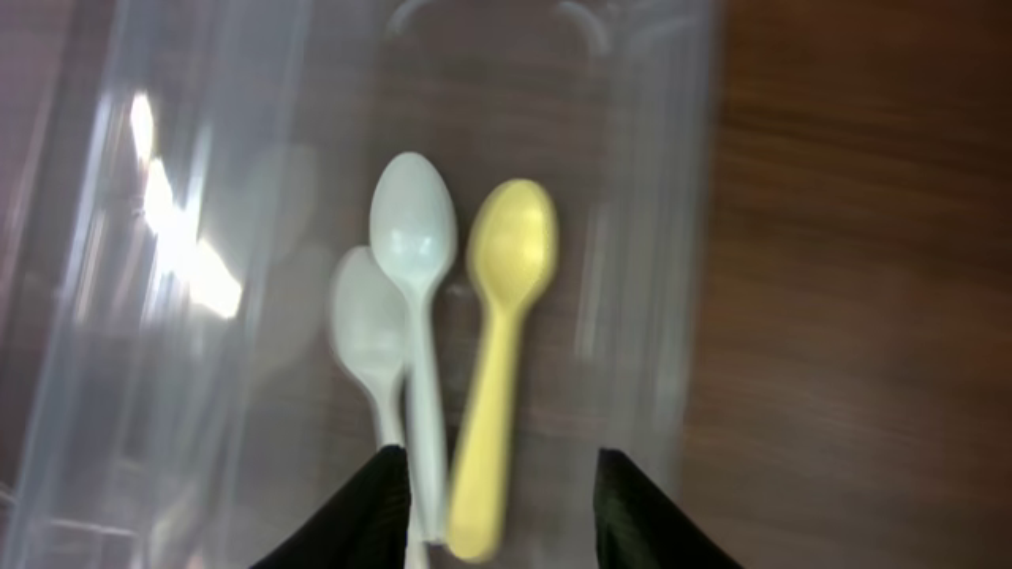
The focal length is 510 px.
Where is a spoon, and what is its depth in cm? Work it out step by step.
Position in the image: (413, 223)
Opposite edges: (413, 154), (413, 468)
Size in the image = 468 - 154 = 314 px
Actual size ≈ 13.7 cm
Distance from the camera = focal length * actual size / size in the image = 510 * 13.7 / 314 = 22.3 cm
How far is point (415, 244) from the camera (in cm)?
22.3
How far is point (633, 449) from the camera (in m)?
0.225
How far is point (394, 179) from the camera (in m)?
0.226
